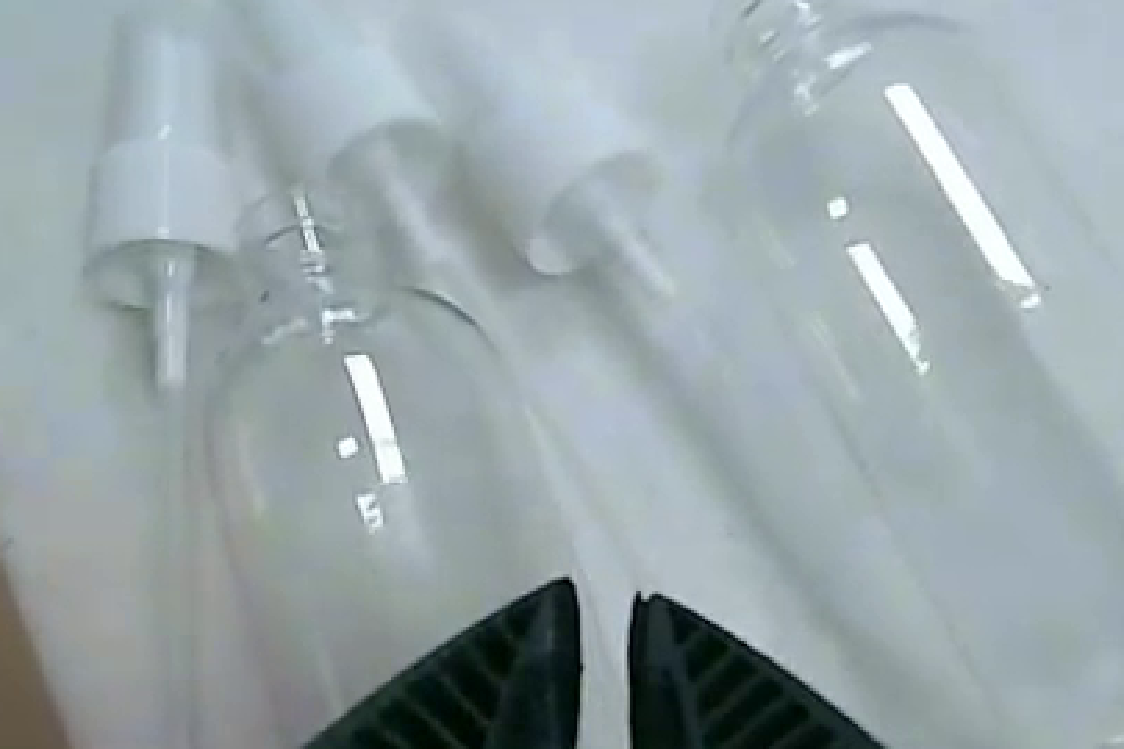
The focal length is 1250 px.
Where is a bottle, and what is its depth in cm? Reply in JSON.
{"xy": [1117, 586], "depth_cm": 17.3}
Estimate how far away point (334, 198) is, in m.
0.194
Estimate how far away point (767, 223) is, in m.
0.191
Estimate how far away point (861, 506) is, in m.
0.181
